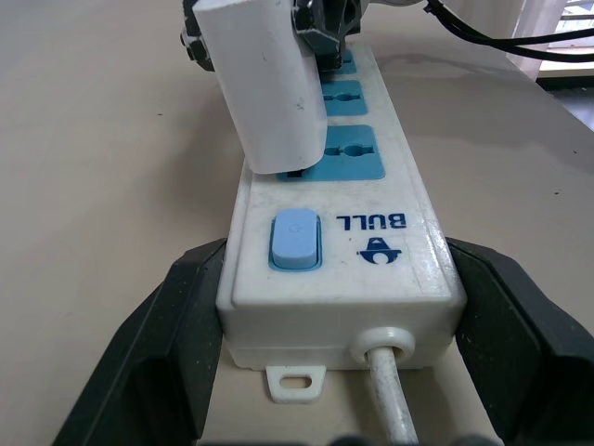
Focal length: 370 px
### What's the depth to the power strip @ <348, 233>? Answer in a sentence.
Its depth is about 92 mm.

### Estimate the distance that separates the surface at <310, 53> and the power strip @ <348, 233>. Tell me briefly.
Around 48 mm, point to point.

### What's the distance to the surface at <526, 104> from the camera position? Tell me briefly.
Depth: 202 mm.

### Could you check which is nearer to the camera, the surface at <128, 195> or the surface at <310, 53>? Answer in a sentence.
It looks like the surface at <310, 53> is nearer.

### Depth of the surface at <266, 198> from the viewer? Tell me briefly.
105 mm from the camera.

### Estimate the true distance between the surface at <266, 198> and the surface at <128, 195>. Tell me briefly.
Roughly 80 mm in a straight line.

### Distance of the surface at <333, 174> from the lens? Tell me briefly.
Looks like 109 mm.

